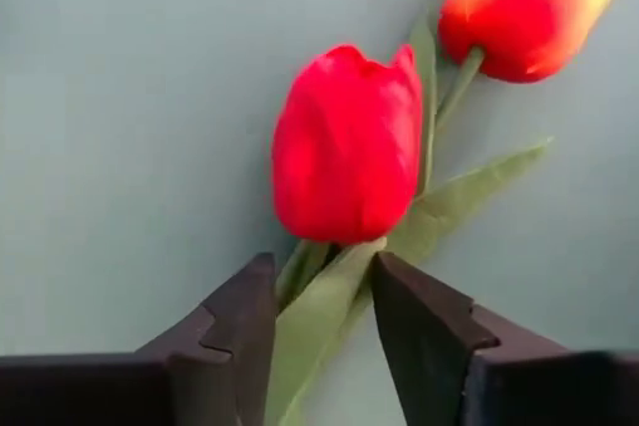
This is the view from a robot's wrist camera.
If the red flower at (345,143) were moved slightly leftward in the frame, would it get farther from the orange flower at (525,15) in the image? Yes.
In image pixel coordinates, with x growing rightward, does the orange flower at (525,15) have a larger x value than the red flower at (345,143)? Yes.
If rows were numbered upward starting from the bottom edge, which of the red flower at (345,143) or the orange flower at (525,15) would be in a lower-numbered row? The red flower.
